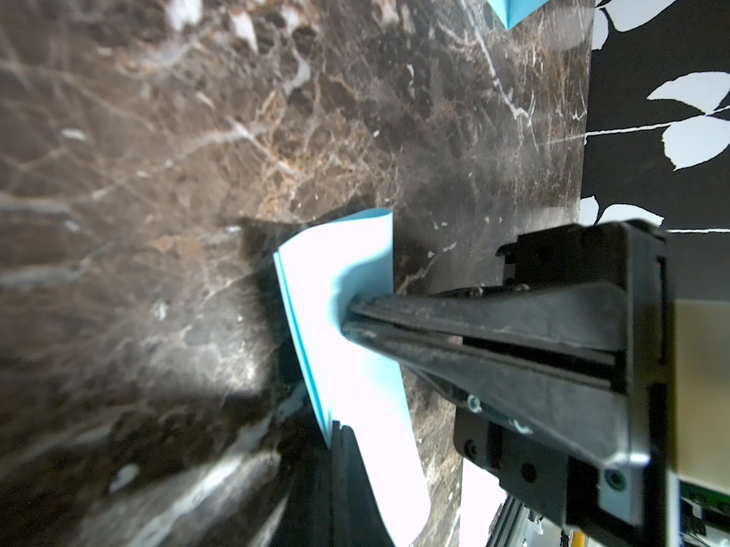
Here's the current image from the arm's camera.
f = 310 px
Question: does the surface at (352, 136) exceed 6 cm in distance from the camera
Options: No | Yes
Answer: Yes

Question: Could you tell me how far apart the paper located at (359, 379) and the surface at (575, 196) really are?
Options: 56.5 cm | 208.9 cm | 108.6 cm
Answer: 56.5 cm

Question: Find the distance between the surface at (370, 467) and the camera.
Options: 11.6 cm | 3.6 cm | 6.5 cm | 20.8 cm
Answer: 11.6 cm

Question: Next: the surface at (513, 250) or the paper located at (359, 379), which is closer to the camera?
Options: the paper located at (359, 379) | the surface at (513, 250)
Answer: the paper located at (359, 379)

Question: Along the viewing direction, how far away is the surface at (575, 196)?
Options: 196.8 cm | 53.2 cm | 102.4 cm
Answer: 53.2 cm

Question: Say the depth of the surface at (293, 416).
Options: 8.9 cm | 5.5 cm
Answer: 8.9 cm

